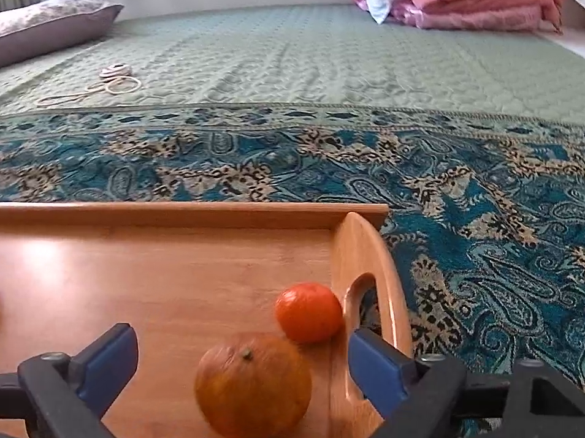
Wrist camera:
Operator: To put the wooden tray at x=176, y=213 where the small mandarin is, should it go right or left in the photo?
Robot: right
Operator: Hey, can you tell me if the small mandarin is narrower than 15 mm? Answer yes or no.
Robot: no
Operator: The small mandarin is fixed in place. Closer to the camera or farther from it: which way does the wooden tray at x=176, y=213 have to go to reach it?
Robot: closer
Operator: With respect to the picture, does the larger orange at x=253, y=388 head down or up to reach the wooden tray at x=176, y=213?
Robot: up
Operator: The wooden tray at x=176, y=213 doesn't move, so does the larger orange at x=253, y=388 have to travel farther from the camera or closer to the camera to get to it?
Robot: farther
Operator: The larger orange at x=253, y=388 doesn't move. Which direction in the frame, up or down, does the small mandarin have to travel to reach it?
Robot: down
